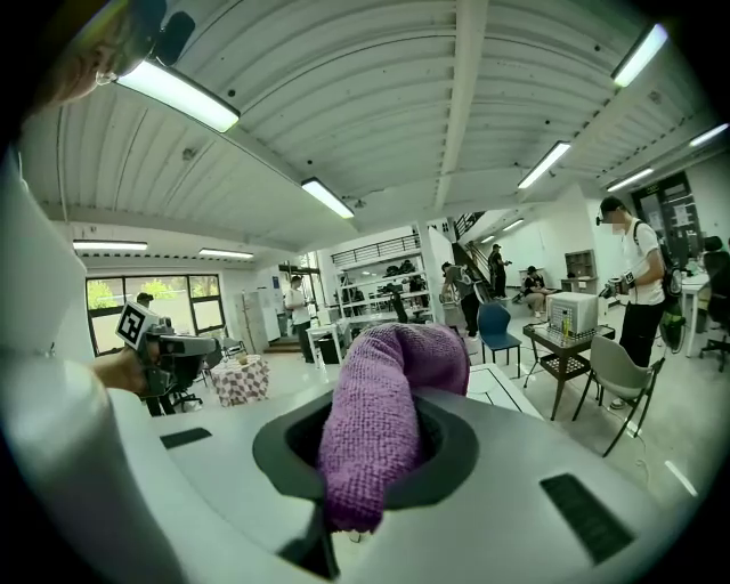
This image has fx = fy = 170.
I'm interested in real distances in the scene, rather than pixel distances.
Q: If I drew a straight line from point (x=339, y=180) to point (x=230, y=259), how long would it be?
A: ~4.4m
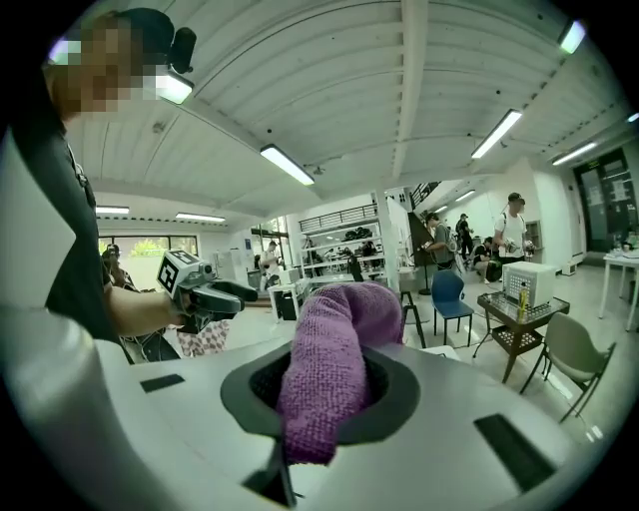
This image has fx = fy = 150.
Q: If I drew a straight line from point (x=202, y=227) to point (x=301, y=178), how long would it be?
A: ~4.3m
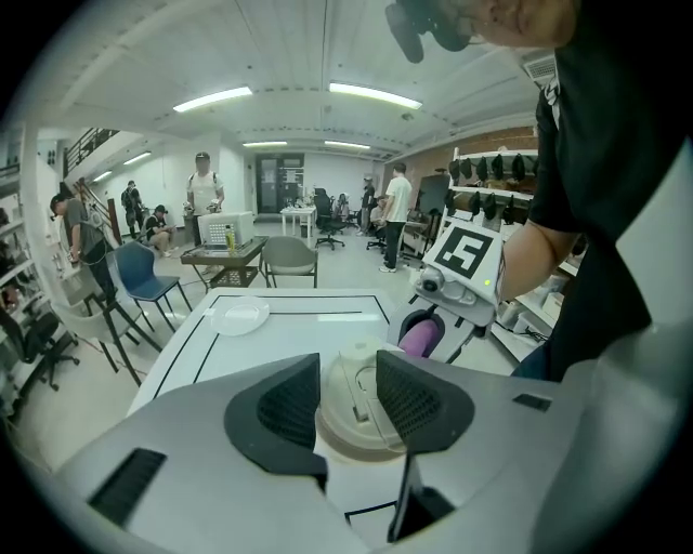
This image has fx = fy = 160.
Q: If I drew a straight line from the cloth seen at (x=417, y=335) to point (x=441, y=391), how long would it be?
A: ~0.1m
